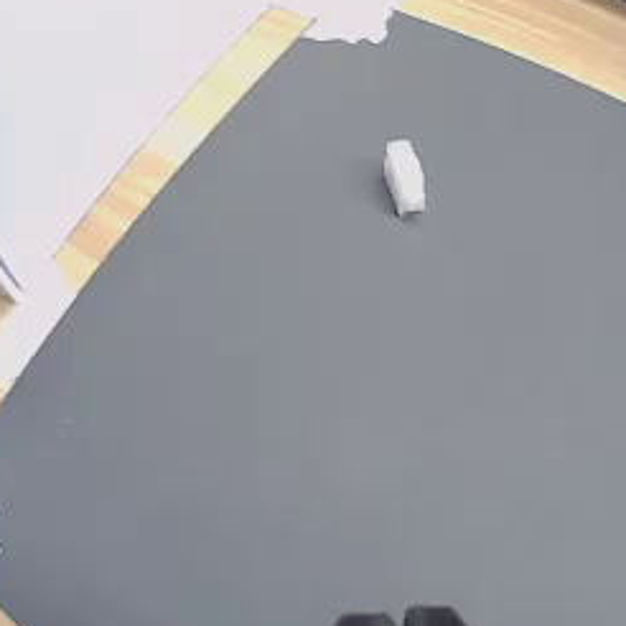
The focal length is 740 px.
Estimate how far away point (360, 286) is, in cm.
31.3
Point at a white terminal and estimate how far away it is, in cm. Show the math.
Location: (400, 169)
Opposite edges: (395, 140), (413, 212)
Size in the image = sqrt((413 - 395)^2 + (212 - 140)^2) = 74 px
Actual size: about 3.3 cm
Distance = focal length * actual size / size in the image = 740 * 3.3 / 74 = 33.0 cm
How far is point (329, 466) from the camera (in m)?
0.268
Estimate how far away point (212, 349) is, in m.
0.295
